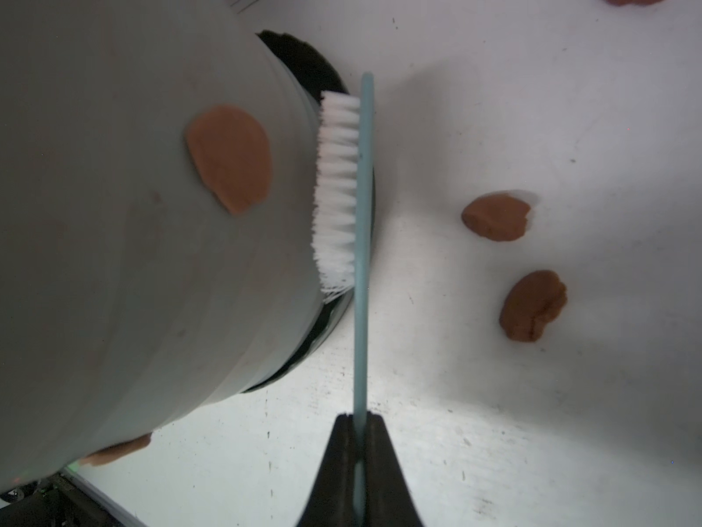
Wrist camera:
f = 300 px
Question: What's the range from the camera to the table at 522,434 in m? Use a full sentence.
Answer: Looking through the camera, the table at 522,434 is about 0.133 metres away.

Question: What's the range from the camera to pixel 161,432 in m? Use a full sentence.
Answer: Looking through the camera, pixel 161,432 is about 0.253 metres away.

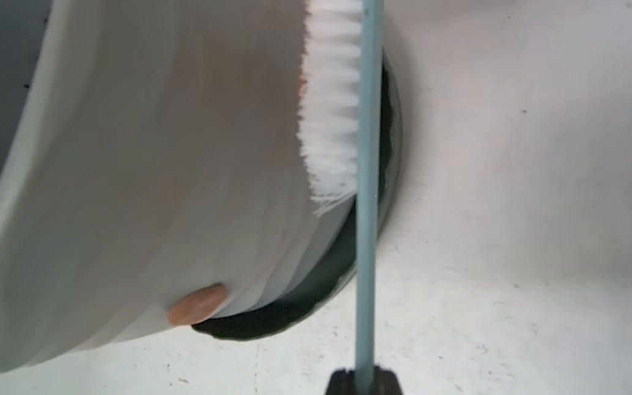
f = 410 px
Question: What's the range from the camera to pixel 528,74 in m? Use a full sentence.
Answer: Looking through the camera, pixel 528,74 is about 0.191 metres away.

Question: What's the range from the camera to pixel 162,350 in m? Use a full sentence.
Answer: Looking through the camera, pixel 162,350 is about 0.322 metres away.

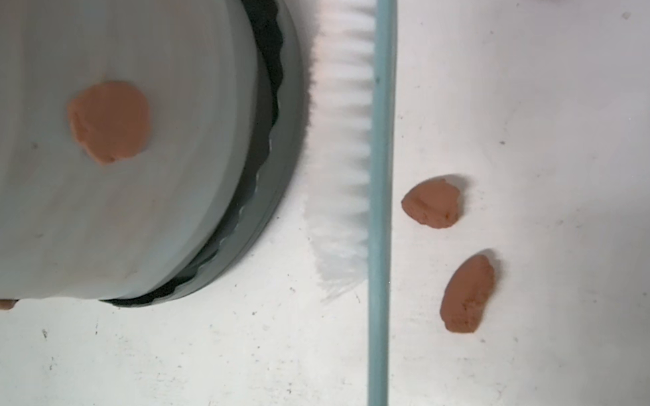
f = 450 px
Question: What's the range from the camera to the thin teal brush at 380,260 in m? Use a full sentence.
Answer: Looking through the camera, the thin teal brush at 380,260 is about 0.094 metres away.

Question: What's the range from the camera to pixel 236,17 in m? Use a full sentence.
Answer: Looking through the camera, pixel 236,17 is about 0.247 metres away.

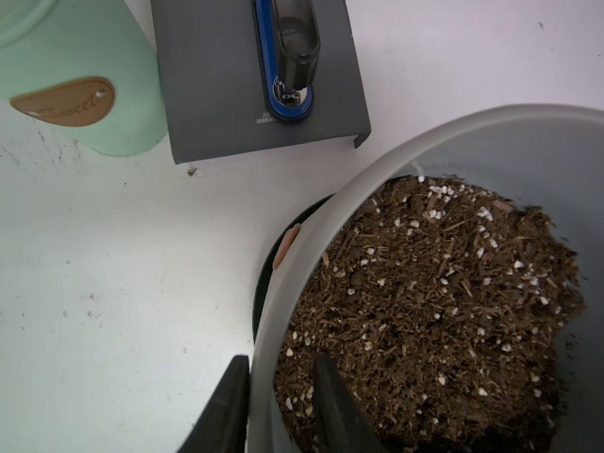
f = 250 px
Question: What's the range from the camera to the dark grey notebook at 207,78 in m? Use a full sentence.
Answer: Looking through the camera, the dark grey notebook at 207,78 is about 0.211 metres away.

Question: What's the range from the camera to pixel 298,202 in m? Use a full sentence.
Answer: Looking through the camera, pixel 298,202 is about 0.256 metres away.

